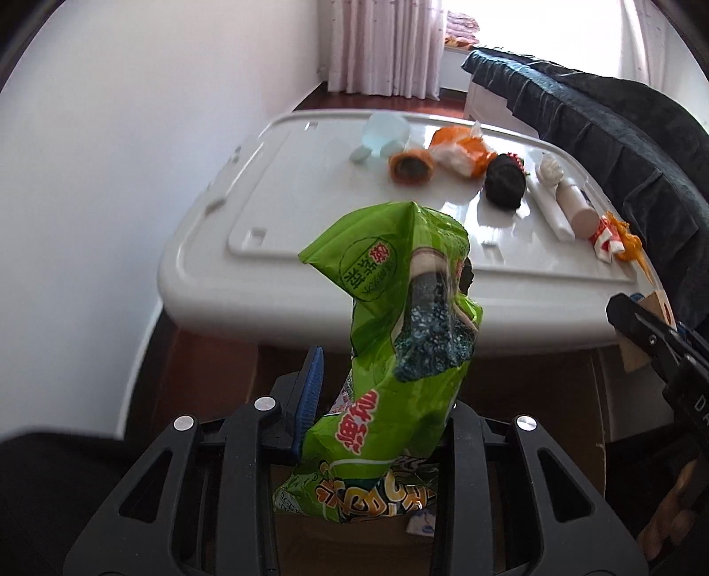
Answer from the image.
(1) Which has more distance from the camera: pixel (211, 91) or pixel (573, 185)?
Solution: Pixel (211, 91).
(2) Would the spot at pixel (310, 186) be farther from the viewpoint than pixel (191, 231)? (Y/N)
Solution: Y.
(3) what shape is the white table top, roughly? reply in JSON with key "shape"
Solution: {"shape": "rectangle with rounded corners"}
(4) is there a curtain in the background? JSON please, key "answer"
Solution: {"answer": "yes"}
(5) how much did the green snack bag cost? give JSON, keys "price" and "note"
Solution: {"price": null, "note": "can't tell the price from the photo"}
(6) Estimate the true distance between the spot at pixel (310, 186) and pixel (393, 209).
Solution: 0.236 m.
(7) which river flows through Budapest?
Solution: The Danube flows through Budapest.
